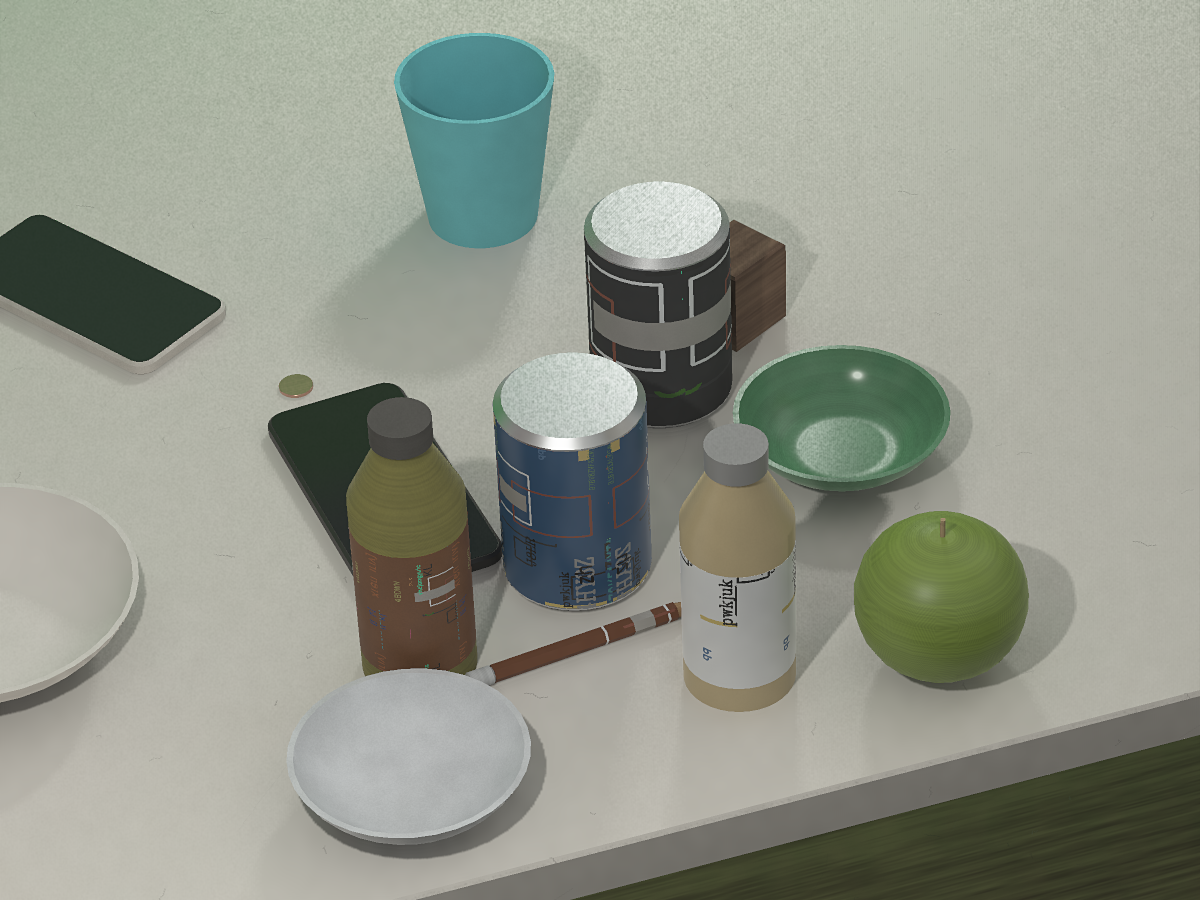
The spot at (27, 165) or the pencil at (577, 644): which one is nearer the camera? pencil at (577, 644)
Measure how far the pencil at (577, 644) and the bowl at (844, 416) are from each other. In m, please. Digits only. 0.22
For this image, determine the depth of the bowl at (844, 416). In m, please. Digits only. 2.11
